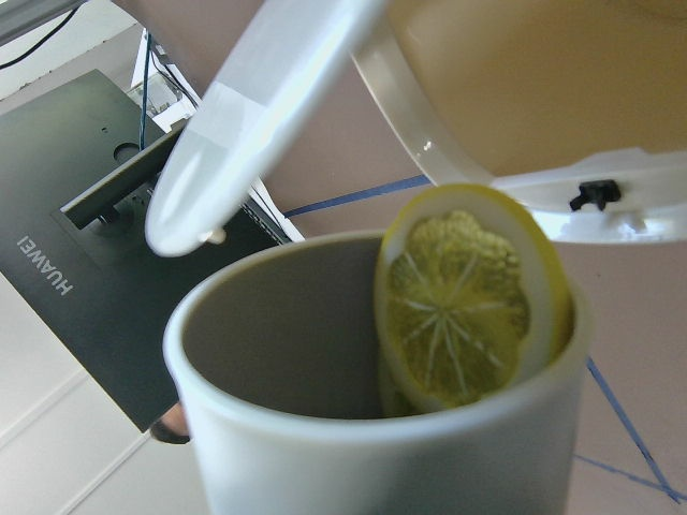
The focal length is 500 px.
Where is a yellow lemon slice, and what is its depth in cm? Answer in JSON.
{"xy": [473, 306], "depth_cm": 11.4}
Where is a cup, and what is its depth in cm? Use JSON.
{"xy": [271, 342], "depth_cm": 13.3}
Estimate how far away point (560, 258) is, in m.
0.383
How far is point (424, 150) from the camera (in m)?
0.193
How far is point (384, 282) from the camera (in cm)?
13.0
